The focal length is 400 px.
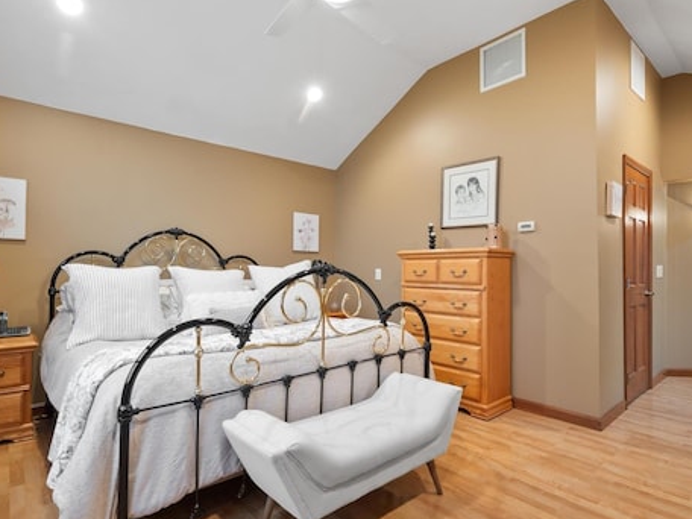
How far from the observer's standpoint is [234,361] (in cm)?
178

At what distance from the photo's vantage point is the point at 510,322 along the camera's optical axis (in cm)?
342

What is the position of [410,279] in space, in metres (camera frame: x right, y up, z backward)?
(0.56, -0.19, -3.64)

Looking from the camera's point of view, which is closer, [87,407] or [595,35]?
[87,407]

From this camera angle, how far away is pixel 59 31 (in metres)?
2.71

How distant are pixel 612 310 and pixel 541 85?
72.3 inches

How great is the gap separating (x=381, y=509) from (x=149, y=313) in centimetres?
189

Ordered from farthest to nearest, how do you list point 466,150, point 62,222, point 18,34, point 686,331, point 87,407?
point 686,331
point 466,150
point 62,222
point 18,34
point 87,407

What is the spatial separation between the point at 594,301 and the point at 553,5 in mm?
2241

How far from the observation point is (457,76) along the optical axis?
3.89 meters

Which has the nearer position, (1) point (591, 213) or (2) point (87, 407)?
(2) point (87, 407)

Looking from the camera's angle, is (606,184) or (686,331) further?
(686,331)

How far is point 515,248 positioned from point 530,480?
1816mm

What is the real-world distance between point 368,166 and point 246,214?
4.99 feet

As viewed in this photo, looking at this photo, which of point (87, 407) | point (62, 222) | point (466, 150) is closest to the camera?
point (87, 407)

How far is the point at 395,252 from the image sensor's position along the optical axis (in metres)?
4.38

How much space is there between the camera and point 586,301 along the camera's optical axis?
9.94ft

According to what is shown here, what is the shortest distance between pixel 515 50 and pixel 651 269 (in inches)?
97.3

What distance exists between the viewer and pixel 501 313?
332 centimetres

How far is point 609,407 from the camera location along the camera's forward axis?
3093 mm

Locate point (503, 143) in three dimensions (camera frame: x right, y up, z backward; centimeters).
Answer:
(132, 98, -353)

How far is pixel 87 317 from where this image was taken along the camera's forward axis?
2.45 m

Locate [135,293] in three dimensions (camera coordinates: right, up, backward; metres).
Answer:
(-1.45, -0.24, -2.68)
